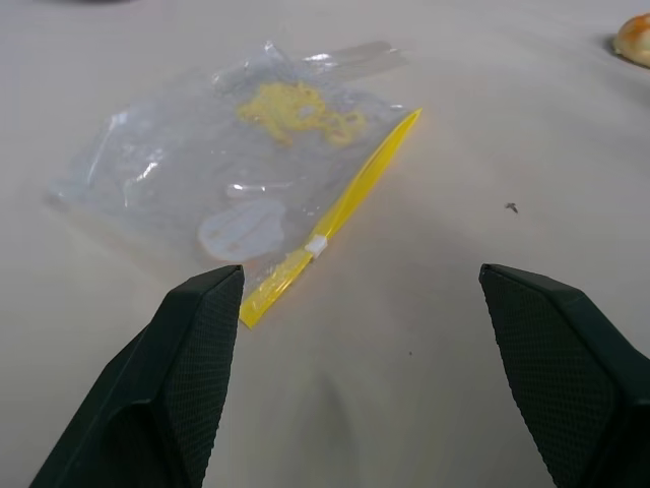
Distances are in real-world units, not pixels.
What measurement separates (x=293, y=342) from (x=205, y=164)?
118mm

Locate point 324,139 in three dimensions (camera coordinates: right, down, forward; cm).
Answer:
(-0.1, -6.7, 24.8)

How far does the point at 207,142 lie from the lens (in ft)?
0.77

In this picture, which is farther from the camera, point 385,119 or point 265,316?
point 385,119

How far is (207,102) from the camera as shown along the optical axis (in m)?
0.26

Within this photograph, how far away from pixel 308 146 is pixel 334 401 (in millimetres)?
152

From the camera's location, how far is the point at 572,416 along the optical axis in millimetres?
66

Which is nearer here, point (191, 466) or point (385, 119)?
point (191, 466)

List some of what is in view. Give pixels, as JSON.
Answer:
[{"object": "clear plastic bag", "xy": [239, 194]}]

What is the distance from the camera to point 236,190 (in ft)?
0.70

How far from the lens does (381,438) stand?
0.14 metres

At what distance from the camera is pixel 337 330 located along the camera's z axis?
0.542 ft

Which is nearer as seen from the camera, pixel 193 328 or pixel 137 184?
pixel 193 328

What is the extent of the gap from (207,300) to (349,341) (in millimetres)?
95

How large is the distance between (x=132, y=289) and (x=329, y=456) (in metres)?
0.10

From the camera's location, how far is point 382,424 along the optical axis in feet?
0.46

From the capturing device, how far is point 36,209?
0.637ft

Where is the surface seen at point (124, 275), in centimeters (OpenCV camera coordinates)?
(-8.7, 1.2, 17.4)
